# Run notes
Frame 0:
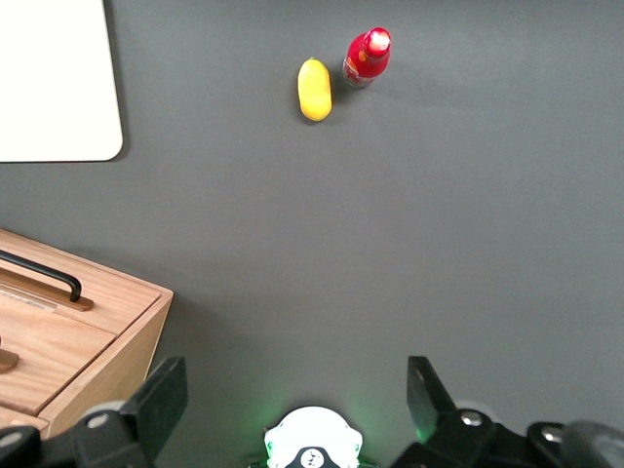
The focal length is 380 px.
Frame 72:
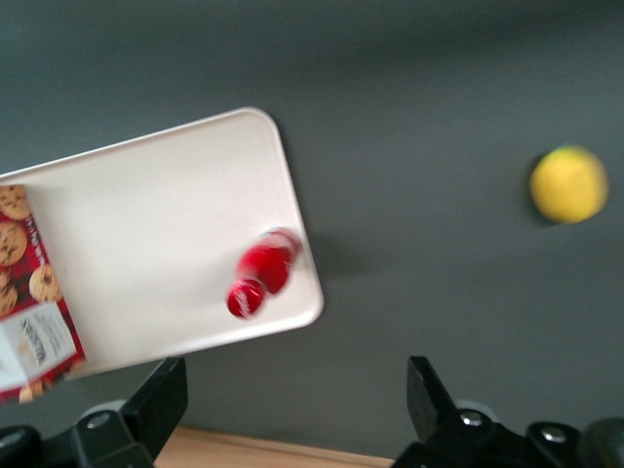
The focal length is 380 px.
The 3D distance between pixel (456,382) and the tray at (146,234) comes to 44 cm.
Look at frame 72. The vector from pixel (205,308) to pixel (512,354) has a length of 40 cm.
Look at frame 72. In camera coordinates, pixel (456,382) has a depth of 49 cm.
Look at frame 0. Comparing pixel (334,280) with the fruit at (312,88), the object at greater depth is pixel (334,280).
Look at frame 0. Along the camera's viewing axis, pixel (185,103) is 56 cm out.
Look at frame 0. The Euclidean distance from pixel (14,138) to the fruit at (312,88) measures 46 cm.
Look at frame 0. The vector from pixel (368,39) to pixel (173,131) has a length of 32 cm.
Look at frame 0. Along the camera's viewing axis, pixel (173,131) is 57 cm out.
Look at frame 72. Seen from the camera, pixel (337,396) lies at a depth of 49 cm.
